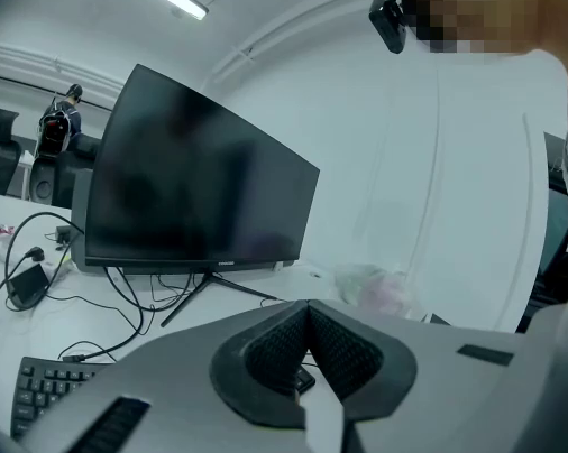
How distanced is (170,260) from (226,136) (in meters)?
0.30

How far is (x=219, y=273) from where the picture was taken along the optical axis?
588 mm

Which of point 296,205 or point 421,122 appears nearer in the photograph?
point 296,205

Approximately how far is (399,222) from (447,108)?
2.343 feet

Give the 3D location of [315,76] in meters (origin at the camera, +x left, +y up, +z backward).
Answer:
(-0.249, 1.372, -1.210)

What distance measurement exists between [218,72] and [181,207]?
3.14m

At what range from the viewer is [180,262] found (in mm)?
357

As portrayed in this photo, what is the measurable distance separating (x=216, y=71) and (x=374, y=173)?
3.06 meters

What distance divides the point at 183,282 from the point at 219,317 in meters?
0.17

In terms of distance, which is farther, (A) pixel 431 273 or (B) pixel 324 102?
(B) pixel 324 102

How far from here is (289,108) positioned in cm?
138.8

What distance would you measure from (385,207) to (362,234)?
19.2 centimetres

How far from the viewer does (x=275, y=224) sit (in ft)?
1.74

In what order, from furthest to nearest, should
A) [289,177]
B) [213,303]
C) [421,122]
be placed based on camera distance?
[421,122]
[289,177]
[213,303]

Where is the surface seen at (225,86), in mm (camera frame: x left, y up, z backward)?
(1147, 2488, -2491)

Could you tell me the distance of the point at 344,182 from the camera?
95.5cm

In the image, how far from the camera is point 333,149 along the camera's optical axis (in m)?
1.02

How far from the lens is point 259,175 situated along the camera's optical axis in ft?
1.46

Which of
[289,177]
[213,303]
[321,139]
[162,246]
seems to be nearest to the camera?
[162,246]

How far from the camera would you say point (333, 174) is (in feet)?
3.31

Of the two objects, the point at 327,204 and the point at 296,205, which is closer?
the point at 296,205

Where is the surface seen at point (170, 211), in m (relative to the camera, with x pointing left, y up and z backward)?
(0.230, 0.028, -0.317)

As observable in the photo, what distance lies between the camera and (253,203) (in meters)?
0.46
